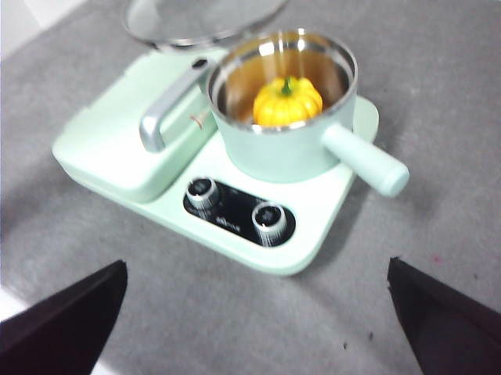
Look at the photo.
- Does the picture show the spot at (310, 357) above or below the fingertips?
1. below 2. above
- 1
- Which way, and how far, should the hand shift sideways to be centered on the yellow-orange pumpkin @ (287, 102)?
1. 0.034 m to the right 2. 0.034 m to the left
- 1
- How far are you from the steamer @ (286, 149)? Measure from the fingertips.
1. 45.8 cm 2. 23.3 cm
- 2
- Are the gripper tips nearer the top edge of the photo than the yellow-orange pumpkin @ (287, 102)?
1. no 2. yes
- 1
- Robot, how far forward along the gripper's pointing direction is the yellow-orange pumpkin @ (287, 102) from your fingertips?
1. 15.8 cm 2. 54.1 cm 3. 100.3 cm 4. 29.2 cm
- 4
